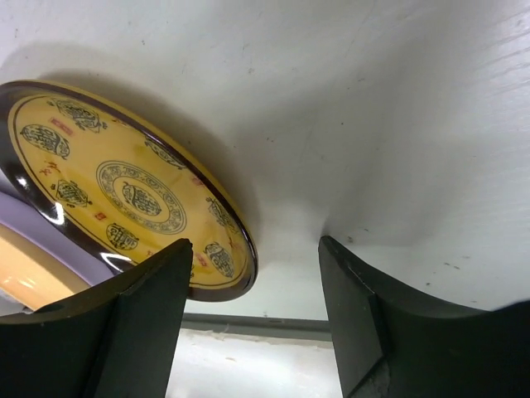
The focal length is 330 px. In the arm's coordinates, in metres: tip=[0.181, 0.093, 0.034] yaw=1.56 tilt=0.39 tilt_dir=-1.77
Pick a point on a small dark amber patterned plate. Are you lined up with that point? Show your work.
Small dark amber patterned plate: pixel (109, 178)
Where the gripper would land: (255, 243)
Error right in the image ≈ -0.085 m
Error up in the image ≈ 0.007 m
Image right, in the arm's axes = (cos(yaw), sin(yaw)) = (cos(1.56), sin(1.56)) = (0.011, 1.000)
Image up, in the arm's axes = (-sin(yaw), cos(yaw)) = (-1.000, 0.011)
Move = error right × image right + error up × image up = -0.085 × (0.011, 1.000) + 0.007 × (-1.000, 0.011) = (-0.008, -0.085) m
Target = tip + move = (0.181, 0.093) + (-0.008, -0.085) = (0.173, 0.008) m
Length of the move = √((-0.008)² + (-0.085)²) = 0.085 m
Lined up (within 0.02 m)? 0.085 ≥ 0.02, so no
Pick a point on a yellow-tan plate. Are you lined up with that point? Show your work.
Yellow-tan plate: pixel (22, 259)
Where the gripper would land: (255, 243)
Error right in the image ≈ -0.165 m
Error up in the image ≈ -0.065 m
Image right, in the arm's axes = (cos(yaw), sin(yaw)) = (cos(1.56), sin(1.56)) = (0.011, 1.000)
Image up, in the arm's axes = (-sin(yaw), cos(yaw)) = (-1.000, 0.011)
Move = error right × image right + error up × image up = -0.165 × (0.011, 1.000) + (-0.065) × (-1.000, 0.011) = (0.063, -0.166) m
Target = tip + move = (0.181, 0.093) + (0.063, -0.166) = (0.244, -0.073) m
Length of the move = √(0.063² + (-0.166)²) = 0.178 m
Lined up (within 0.02 m)? 0.178 ≥ 0.02, so no
